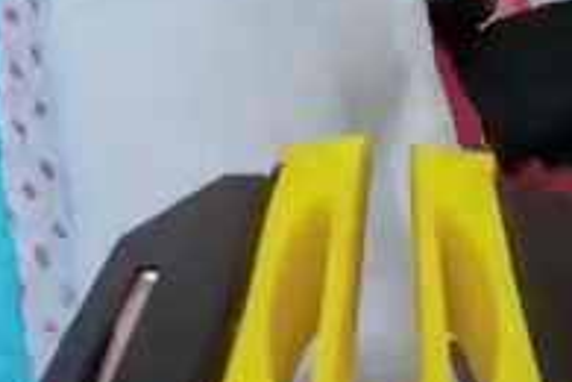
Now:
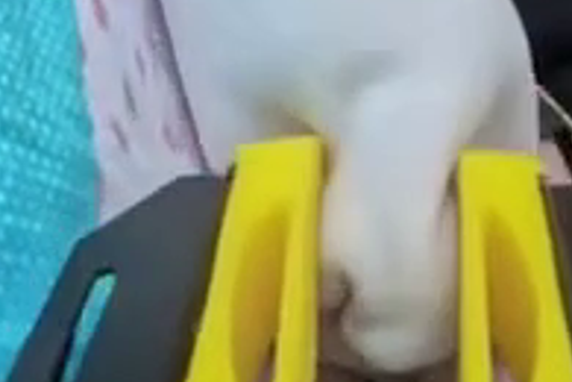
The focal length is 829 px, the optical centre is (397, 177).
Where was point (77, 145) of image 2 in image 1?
[14, 344]
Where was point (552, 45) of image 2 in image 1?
[571, 123]
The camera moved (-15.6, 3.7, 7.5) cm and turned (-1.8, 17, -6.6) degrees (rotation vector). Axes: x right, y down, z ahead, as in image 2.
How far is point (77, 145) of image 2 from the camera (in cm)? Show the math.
In image 1: (14, 344)
Lens distortion: too large to triangulate
Estimated depth ≈ 14.4 cm
